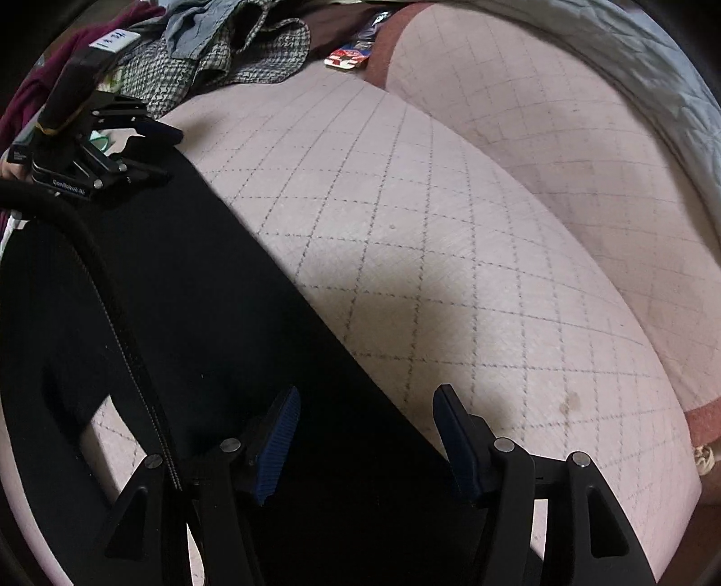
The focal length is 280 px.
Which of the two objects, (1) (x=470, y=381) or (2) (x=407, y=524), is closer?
(2) (x=407, y=524)

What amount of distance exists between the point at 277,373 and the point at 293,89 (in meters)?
0.366

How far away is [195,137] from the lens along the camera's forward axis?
20.7 cm

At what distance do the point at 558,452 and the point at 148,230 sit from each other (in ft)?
0.983

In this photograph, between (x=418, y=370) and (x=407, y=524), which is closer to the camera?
(x=407, y=524)

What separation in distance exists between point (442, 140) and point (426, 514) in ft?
1.017

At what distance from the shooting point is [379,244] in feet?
0.532

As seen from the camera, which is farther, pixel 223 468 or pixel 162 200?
pixel 162 200

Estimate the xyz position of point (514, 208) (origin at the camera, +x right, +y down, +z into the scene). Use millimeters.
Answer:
(133, -95, 200)

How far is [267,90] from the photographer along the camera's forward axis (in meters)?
0.266

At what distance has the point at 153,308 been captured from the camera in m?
0.125

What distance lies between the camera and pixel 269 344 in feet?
0.420

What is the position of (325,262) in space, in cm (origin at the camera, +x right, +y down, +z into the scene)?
(-2.0, -3.2, 15.3)

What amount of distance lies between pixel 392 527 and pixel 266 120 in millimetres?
343

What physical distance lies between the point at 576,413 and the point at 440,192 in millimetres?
184

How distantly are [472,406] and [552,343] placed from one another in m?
0.075

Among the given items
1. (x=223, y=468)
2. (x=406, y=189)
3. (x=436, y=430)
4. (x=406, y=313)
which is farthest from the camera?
(x=406, y=189)

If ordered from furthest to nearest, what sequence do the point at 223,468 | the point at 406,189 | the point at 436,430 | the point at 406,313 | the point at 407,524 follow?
the point at 406,189
the point at 406,313
the point at 436,430
the point at 407,524
the point at 223,468

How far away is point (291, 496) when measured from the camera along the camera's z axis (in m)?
0.099

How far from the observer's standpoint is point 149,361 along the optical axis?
0.113 m

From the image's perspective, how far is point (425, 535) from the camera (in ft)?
0.308

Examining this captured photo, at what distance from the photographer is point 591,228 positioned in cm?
19.7

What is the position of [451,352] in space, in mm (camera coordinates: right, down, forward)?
(47, 17, 137)
